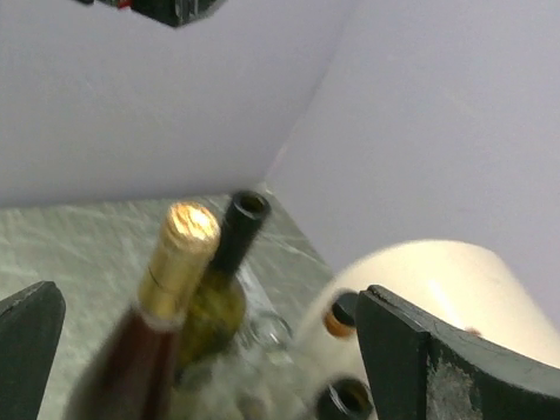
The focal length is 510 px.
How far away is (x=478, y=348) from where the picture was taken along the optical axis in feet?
0.315

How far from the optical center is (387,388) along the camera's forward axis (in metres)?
0.123

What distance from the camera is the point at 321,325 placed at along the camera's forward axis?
0.373 m

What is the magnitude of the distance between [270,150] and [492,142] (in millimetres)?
370

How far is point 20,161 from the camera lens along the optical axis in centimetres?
62.4

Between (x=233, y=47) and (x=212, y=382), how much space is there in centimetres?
49.0

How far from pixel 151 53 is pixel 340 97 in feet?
1.008

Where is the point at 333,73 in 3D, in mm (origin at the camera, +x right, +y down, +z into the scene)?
(80, -211, 816)

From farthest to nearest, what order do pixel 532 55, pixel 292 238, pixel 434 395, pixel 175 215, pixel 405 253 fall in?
1. pixel 292 238
2. pixel 532 55
3. pixel 405 253
4. pixel 175 215
5. pixel 434 395

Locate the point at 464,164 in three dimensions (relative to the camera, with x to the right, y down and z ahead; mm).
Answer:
(224, -56, 656)

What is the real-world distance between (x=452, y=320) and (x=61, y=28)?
0.491 meters

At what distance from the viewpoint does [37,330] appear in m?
0.124

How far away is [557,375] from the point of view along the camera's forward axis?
85 millimetres

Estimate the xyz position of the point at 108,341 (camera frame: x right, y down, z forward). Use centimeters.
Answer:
(-10.8, 8.3, 30.8)

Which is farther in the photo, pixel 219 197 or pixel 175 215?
pixel 219 197

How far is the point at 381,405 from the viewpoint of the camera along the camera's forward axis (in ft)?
0.416

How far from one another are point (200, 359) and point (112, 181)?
1.384 ft

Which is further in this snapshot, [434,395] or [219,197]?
[219,197]

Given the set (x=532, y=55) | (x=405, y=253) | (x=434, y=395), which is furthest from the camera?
(x=532, y=55)

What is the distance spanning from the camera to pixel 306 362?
393 mm

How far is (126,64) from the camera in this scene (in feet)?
2.035

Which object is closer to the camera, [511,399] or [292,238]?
[511,399]

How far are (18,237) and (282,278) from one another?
1.196 ft
